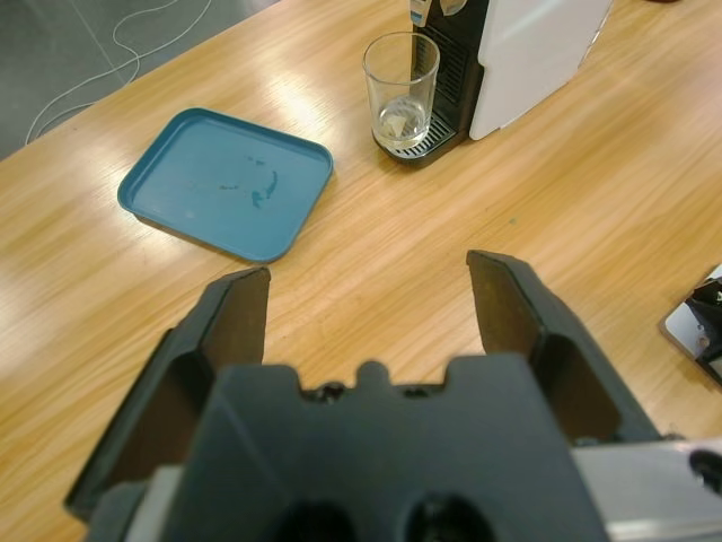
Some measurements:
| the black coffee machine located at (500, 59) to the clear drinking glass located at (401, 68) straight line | 99 millimetres |
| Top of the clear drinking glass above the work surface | 108 millimetres |
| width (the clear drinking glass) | 63 millimetres |
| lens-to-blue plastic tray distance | 410 millimetres |
